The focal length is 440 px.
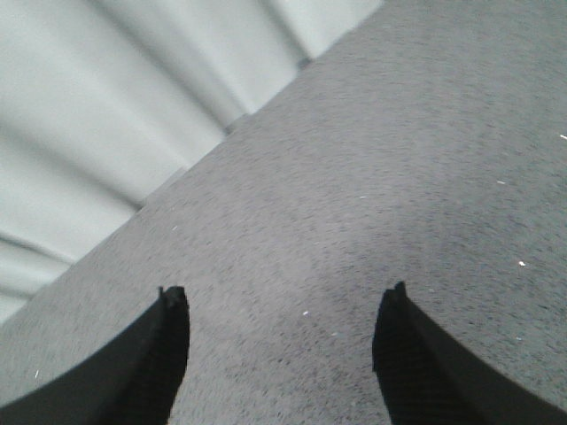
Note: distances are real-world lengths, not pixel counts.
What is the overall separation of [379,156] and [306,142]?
92 mm

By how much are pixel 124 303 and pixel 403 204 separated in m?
0.34

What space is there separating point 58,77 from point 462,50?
0.44 metres

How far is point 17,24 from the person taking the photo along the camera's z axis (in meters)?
0.34

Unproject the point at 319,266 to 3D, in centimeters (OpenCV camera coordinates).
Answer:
(3.7, 7.5, 45.5)

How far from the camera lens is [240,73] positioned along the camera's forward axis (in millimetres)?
521

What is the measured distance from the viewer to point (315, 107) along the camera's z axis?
55.2cm

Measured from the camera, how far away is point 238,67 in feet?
1.69

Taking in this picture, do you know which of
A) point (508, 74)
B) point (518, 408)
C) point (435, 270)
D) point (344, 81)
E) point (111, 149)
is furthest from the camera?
point (344, 81)

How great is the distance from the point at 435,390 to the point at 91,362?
6.0cm

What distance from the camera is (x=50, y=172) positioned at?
47.1 cm

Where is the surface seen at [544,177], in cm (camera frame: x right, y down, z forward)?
(24.8, -1.6, 42.0)

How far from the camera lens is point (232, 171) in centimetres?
55.1

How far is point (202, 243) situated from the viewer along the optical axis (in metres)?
0.52

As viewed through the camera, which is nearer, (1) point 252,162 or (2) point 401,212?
(2) point 401,212

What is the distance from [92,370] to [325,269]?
38.9 centimetres

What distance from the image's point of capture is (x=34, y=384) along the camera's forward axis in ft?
1.67

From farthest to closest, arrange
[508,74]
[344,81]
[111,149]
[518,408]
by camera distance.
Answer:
[344,81]
[111,149]
[508,74]
[518,408]

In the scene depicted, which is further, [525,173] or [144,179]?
[144,179]

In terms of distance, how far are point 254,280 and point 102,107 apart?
243 mm

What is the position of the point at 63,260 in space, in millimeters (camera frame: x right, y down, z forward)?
(-280, 84, 558)

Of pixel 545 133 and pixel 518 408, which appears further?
pixel 545 133

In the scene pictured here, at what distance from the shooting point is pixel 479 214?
0.42m
